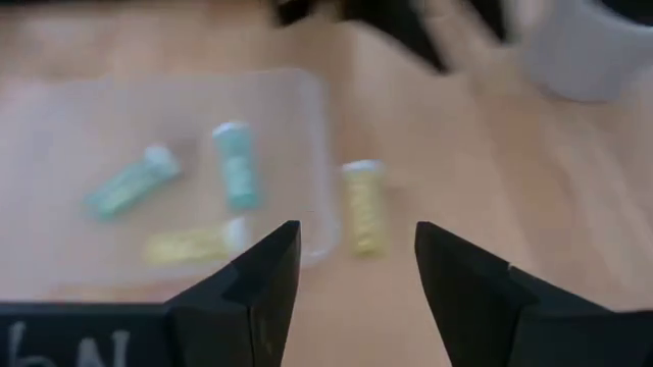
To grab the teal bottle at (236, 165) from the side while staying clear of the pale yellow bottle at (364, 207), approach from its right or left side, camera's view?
Left
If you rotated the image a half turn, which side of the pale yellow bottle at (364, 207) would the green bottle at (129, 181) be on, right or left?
Right
